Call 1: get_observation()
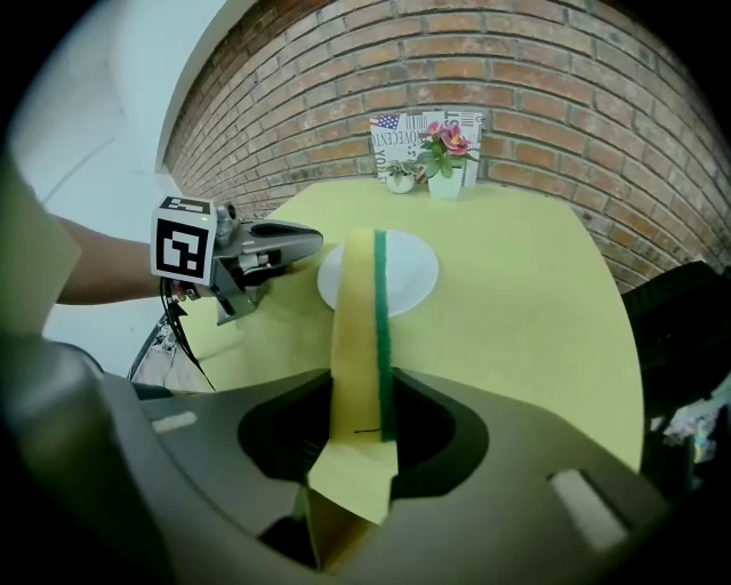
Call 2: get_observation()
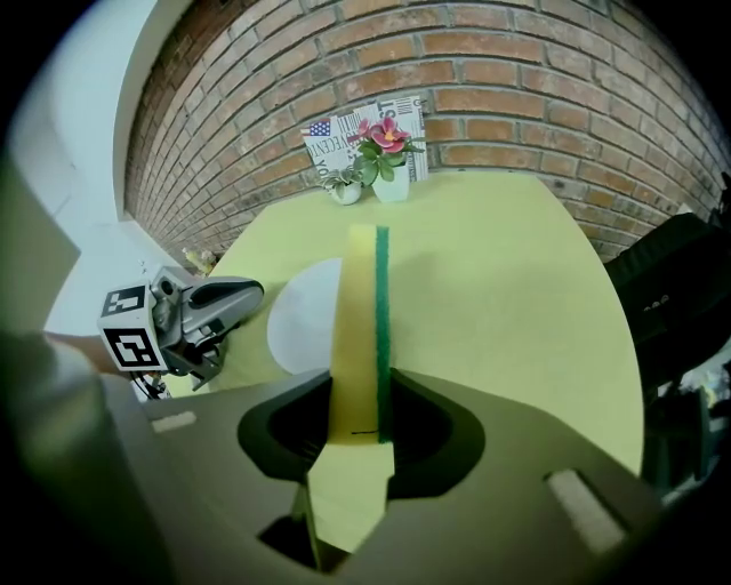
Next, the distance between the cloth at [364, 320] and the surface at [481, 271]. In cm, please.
15.7 centimeters
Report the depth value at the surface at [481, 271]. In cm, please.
17.7 centimeters
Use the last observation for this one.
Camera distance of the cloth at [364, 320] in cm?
10.2 centimeters
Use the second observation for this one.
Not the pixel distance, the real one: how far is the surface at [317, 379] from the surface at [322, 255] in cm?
22.1 centimeters
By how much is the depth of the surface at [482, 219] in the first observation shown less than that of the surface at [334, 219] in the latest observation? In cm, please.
7.1 centimeters
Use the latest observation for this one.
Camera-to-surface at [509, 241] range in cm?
18.6 centimeters
